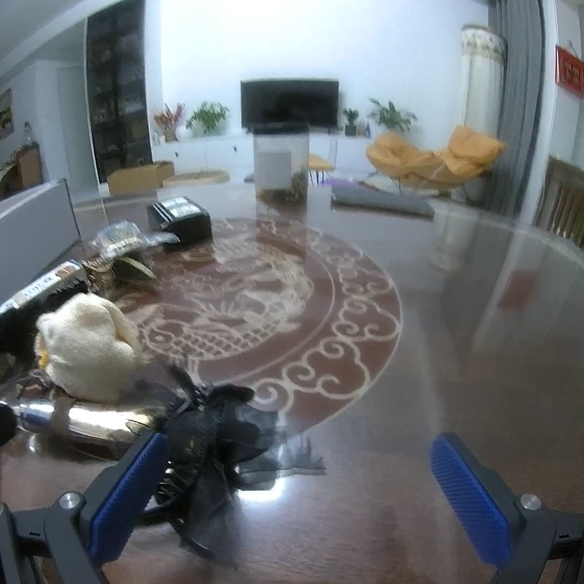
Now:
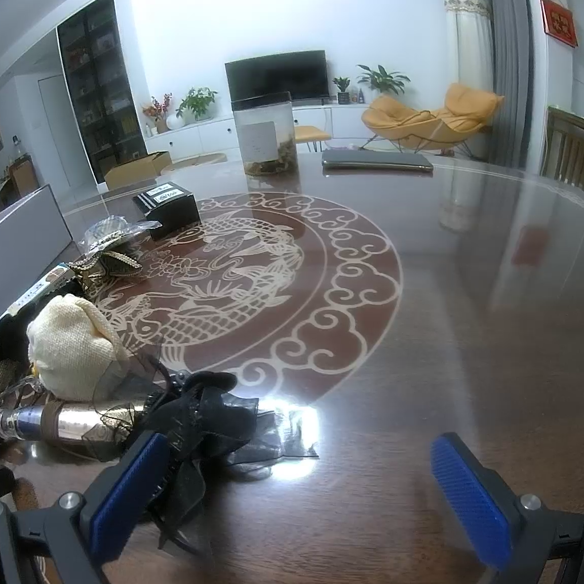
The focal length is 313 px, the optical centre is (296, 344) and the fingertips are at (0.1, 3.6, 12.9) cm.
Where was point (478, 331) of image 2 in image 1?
[466, 369]
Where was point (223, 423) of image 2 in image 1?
[244, 433]
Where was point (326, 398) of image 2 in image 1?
[332, 419]
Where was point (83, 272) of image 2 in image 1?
[96, 274]
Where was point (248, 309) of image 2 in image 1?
[260, 332]
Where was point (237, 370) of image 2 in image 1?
[252, 387]
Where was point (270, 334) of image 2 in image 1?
[282, 357]
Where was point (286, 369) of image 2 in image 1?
[296, 391]
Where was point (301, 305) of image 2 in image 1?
[310, 334]
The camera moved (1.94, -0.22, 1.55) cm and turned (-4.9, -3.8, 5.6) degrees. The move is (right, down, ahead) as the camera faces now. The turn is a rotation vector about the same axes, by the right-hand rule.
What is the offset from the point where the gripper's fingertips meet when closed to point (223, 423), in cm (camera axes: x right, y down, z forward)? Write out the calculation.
Match in image 1: (244, 433)
Lens distortion: small
With the camera's turn undone = (244, 433) rotated by (4.9, 3.8, -5.6) degrees = (273, 408)
Disparity in x = 273 − 223 = 50 px
Pixels from centre = 273 − 296 = -23 px
Depth = (focal length × move right − pixels from centre × move ahead) ÷ disparity = (313 × 1.94 − (-23) × 1.55) ÷ 50 = (607.22 − (-35.65)) ÷ 50 = 642.87 ÷ 50 = 12.9 cm
Right of the camera ≈ -3.1 cm
Down from the camera ≈ 3.4 cm
From the fingertips = (right, down, depth) − fingertips = (-3.1, 3.4, 12.9) − (0.1, 3.6, 12.9) = (-3.2, -0.2, 0.0) cm
Between the fingers? maybe
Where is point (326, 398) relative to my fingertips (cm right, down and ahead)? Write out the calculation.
Match in image 1: (332, 419)
Lens distortion: small
With the camera's turn undone = (332, 419) rotated by (4.9, 3.8, -5.6) degrees = (358, 387)
Disparity in x = 358 − 326 = 32 px
Pixels from centre = 358 − 296 = 62 px
Depth = (focal length × move right − pixels from centre × move ahead) ÷ disparity = (313 × 1.94 − 62 × 1.55) ÷ 32 = (607.22 − 96.1) ÷ 32 = 511.12 ÷ 32 = 16.0 cm
Right of the camera = (x − centre x) × depth ÷ focal length = (326 − 296) × 16.0 ÷ 313 = 1.5 cm
Down from the camera = (y − centre y) × depth ÷ focal length = (398 − 344) × 16.0 ÷ 313 = 2.8 cm
From the fingertips = (right, down, depth) − fingertips = (1.5, 2.8, 16.0) − (0.1, 3.6, 12.9) = (1.4, -0.8, 3.1) cm
Between the fingers? no
